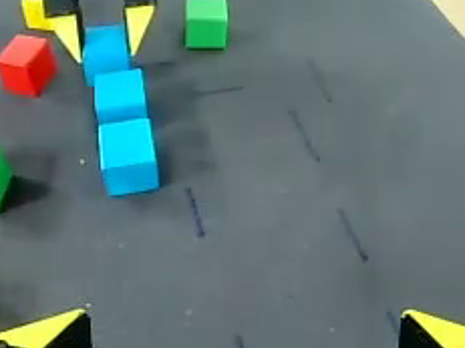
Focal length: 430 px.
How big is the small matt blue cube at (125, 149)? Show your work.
Actual size ≈ 4.0 cm
Opposite edges: (121, 121), (133, 192)
Size in the image = √((133 − 121)² + (192 − 121)²) = 72 px
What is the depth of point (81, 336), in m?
0.095
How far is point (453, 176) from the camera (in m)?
0.278
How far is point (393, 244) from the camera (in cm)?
24.3
